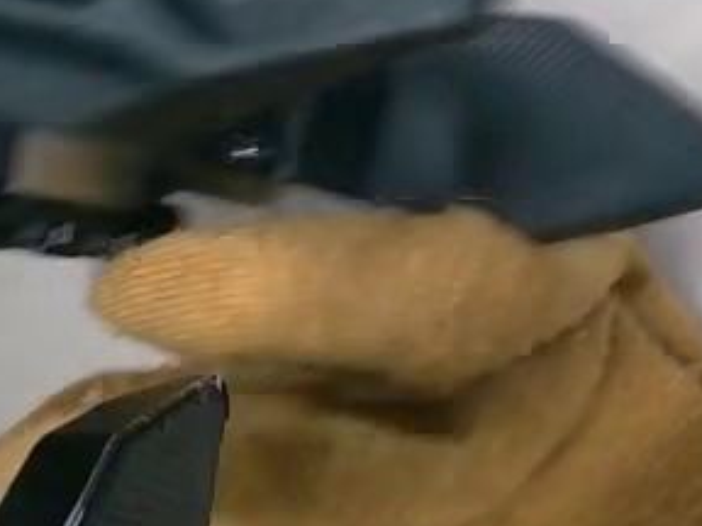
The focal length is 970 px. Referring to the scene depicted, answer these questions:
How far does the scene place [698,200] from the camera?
0.113m

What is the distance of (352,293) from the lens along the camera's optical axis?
115 mm

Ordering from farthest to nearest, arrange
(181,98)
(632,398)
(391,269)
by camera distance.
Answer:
1. (632,398)
2. (391,269)
3. (181,98)

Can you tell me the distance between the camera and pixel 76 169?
118mm

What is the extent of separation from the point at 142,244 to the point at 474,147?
4.4cm

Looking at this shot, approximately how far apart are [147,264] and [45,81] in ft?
0.140

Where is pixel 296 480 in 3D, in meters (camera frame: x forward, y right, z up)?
(0.126, -0.007, -0.029)

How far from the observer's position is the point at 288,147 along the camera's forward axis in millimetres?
128

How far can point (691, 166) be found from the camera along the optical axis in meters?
0.113

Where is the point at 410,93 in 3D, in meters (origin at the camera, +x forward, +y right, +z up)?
(0.127, 0.008, 0.022)

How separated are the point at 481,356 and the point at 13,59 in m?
0.068

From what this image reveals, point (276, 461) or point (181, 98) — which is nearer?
point (181, 98)

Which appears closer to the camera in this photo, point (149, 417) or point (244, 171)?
point (149, 417)

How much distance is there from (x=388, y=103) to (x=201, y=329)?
38mm

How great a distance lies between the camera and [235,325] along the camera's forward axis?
116 millimetres

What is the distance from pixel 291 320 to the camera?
115 mm

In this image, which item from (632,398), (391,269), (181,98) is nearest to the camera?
(181,98)

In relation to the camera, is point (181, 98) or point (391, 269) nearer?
point (181, 98)

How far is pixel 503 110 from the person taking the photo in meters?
0.122

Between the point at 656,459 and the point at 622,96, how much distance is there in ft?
0.192

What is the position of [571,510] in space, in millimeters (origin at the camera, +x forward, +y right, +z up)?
(141, 33, -37)

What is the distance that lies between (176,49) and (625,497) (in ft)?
0.326

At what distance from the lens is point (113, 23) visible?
77 millimetres
